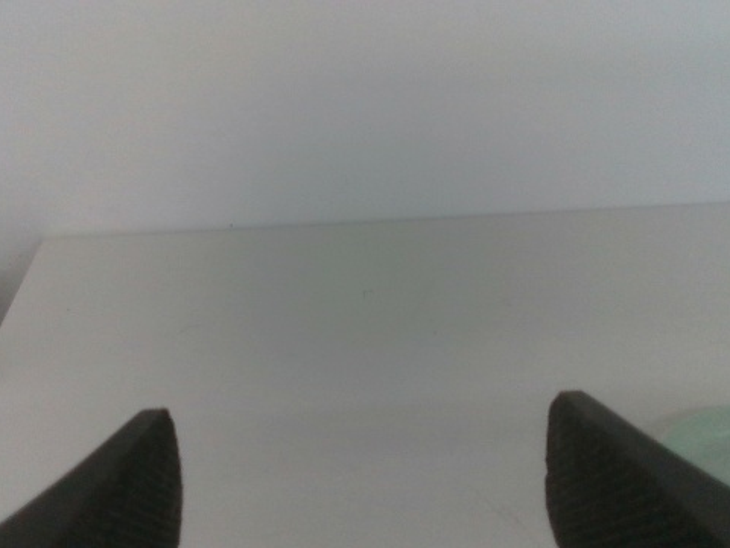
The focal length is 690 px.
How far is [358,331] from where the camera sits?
0.533 metres

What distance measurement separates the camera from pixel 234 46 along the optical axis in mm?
576

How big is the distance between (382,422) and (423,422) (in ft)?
0.089

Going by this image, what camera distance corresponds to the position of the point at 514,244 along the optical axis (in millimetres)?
644

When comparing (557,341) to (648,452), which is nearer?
(648,452)

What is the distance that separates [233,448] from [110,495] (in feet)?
1.187

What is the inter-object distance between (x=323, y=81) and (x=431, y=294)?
0.680ft

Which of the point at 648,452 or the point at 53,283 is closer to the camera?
the point at 648,452

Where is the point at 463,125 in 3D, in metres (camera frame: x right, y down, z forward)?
(0.090, -0.136, 0.632)

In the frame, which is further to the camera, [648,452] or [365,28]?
[365,28]

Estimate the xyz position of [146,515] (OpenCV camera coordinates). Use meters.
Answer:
(-0.032, 0.035, 0.100)

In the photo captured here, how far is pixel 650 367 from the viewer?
1.646 feet

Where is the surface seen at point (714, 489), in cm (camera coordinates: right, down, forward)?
(4.2, 2.6, 8.5)

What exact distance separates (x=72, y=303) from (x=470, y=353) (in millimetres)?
326

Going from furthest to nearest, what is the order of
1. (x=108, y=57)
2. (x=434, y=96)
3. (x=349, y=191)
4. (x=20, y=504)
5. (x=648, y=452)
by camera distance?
(x=349, y=191), (x=434, y=96), (x=108, y=57), (x=20, y=504), (x=648, y=452)

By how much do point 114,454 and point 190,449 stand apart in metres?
0.358

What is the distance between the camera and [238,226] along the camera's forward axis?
0.665m

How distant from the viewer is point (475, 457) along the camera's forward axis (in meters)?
0.429

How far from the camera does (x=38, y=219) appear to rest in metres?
0.641

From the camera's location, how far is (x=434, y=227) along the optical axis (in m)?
0.670

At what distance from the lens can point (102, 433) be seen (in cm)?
44.5

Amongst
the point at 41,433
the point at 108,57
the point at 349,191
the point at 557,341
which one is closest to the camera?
the point at 41,433

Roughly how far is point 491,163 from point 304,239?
0.192 m
